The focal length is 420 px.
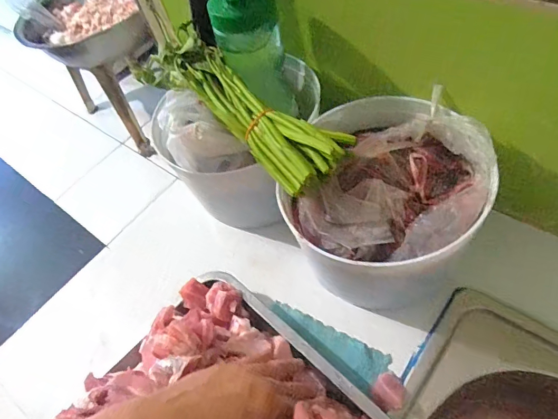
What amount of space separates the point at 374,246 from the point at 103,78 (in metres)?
1.556

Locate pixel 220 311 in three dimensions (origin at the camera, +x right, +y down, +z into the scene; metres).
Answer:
(-0.063, 0.109, 0.451)

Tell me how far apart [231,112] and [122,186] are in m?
1.710

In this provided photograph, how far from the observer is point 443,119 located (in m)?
0.436

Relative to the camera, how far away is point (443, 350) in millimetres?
434

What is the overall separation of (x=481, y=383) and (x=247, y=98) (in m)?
0.412

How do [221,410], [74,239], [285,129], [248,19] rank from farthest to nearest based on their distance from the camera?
[74,239] → [248,19] → [285,129] → [221,410]

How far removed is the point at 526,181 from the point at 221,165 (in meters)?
0.351

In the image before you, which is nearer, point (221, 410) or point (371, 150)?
point (221, 410)

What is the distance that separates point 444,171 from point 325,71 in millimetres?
197

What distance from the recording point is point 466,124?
41.1 centimetres

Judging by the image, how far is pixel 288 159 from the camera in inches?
15.36

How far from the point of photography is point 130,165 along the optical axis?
1988mm

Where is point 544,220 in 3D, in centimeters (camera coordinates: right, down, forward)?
(30.7, 1.3, 48.6)

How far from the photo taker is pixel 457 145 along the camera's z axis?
425 millimetres

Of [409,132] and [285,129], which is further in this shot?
[409,132]

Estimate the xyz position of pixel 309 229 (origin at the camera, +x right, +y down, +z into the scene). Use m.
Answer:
(0.030, 0.020, 0.414)

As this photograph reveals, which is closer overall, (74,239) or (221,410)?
(221,410)

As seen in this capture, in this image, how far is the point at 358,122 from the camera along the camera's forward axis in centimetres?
48.7

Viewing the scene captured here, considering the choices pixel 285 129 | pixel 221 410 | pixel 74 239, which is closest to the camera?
pixel 221 410

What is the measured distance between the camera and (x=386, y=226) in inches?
15.49

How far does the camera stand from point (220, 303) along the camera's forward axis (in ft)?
1.491

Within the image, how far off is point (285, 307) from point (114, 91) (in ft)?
4.858
